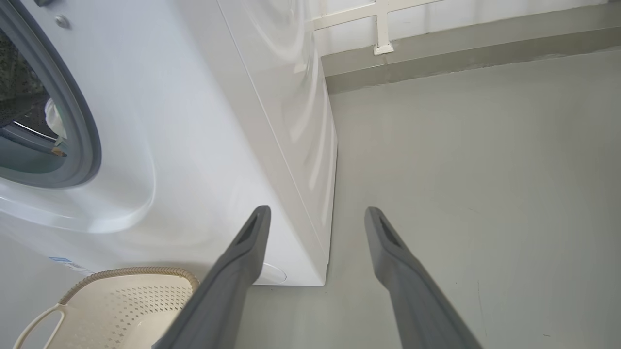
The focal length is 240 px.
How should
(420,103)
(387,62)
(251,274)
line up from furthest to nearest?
(387,62)
(420,103)
(251,274)

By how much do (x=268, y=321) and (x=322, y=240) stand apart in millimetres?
166

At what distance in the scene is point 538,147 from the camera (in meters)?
0.471

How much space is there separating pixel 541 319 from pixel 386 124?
0.504 metres

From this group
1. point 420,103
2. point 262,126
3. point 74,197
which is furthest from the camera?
point 420,103

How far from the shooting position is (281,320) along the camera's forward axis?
0.389 m

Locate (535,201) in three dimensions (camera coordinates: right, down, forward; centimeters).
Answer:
(39.0, 5.0, 39.7)

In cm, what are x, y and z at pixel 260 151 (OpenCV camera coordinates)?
(-4.3, -1.9, 20.6)

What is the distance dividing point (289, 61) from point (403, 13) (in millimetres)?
812

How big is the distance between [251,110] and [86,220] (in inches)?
13.75

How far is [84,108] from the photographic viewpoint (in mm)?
206

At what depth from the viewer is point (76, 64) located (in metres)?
0.174

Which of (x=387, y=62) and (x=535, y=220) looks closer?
(x=535, y=220)

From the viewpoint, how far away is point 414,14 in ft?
2.823

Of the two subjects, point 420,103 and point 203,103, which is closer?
point 203,103

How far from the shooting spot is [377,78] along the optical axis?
0.819 metres

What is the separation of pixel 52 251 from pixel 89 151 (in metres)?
0.375

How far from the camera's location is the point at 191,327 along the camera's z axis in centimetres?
5.2

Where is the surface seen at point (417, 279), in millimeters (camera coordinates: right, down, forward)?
(30, 29, 65)

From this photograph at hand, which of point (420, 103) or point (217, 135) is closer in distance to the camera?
point (217, 135)

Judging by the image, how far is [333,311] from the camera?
1.229 ft

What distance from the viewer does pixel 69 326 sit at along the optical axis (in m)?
0.365

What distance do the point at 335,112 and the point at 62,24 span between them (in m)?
0.699
